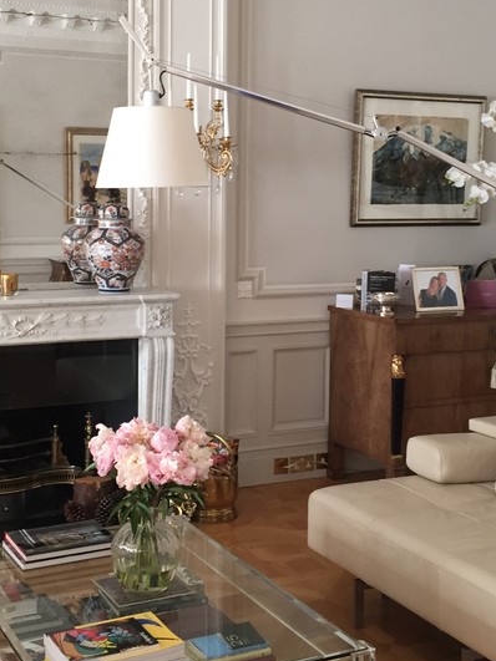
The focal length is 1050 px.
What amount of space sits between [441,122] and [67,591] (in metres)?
3.56

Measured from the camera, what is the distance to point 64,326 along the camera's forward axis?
4.41m

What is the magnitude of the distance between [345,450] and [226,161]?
169cm

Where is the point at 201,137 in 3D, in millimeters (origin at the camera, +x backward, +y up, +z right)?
(-4725, 883, -214)

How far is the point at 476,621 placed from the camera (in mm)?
2944

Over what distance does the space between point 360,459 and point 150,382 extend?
4.82ft

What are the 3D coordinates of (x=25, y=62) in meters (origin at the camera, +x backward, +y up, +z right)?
(-4.41, 1.15, -0.96)

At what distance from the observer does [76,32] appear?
4.51 m

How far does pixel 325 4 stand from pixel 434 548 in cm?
307

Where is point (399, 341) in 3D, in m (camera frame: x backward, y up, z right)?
(-4.89, -0.05, 0.71)

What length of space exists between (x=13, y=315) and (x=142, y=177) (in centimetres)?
137

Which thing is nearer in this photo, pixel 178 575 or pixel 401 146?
pixel 178 575

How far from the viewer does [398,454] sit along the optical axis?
4950 mm

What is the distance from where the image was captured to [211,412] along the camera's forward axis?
5045 mm

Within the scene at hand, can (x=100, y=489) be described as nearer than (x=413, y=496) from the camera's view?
No

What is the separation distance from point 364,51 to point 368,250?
1.04 meters

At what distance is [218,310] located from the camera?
4.97 m

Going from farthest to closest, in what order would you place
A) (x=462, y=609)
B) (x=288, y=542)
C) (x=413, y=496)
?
(x=288, y=542)
(x=413, y=496)
(x=462, y=609)

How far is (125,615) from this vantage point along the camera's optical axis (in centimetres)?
274

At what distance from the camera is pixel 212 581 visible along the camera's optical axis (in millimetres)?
2971

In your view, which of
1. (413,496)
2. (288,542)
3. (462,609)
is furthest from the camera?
(288,542)

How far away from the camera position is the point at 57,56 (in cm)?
448
